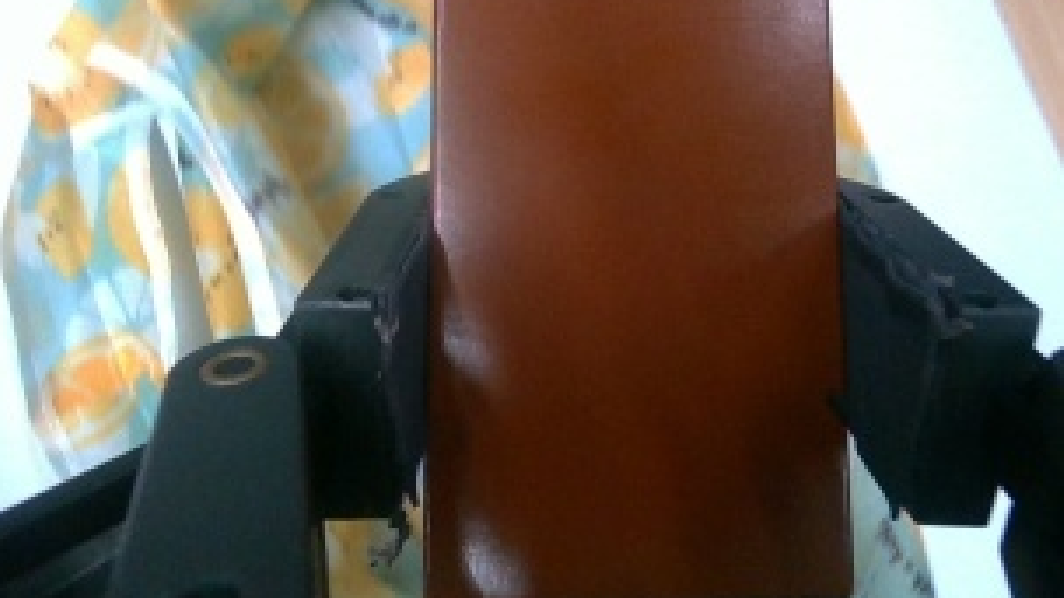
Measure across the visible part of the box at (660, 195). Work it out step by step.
Physical size ≈ 4.1 cm
Edge pixels: (435, 195), (834, 195)
Apparent size = 834 - 435 = 399 px
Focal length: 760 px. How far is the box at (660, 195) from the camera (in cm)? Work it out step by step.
Depth = focal length * physical size / apparent size = 760 * 4.1 / 399 = 7.8 cm
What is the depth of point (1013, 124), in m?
0.329
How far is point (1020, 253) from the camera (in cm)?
31.6
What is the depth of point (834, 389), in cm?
7.7
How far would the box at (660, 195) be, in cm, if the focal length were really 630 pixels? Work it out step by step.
Depth = focal length * physical size / apparent size = 630 * 4.1 / 399 = 6.5 cm
